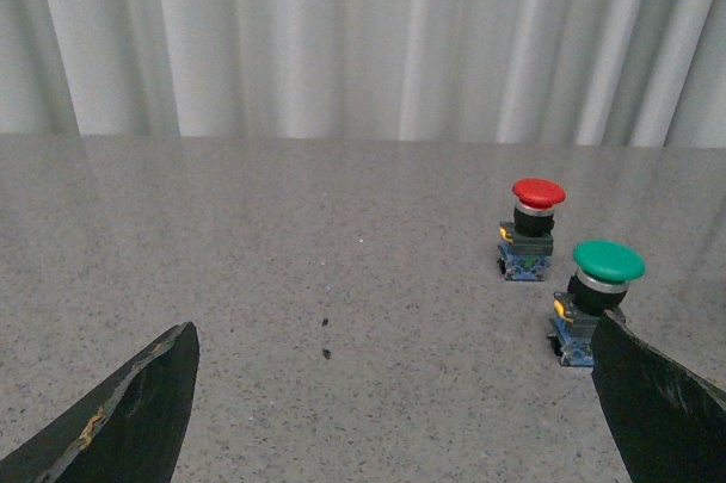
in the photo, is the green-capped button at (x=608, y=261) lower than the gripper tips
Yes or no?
no

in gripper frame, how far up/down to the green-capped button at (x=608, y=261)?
down 0.081 meters

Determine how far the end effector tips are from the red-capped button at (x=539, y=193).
0.289 meters

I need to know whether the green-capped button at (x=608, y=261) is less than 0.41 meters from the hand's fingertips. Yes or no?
yes

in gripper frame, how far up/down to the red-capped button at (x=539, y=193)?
down 0.081 meters

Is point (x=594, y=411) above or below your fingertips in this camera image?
below

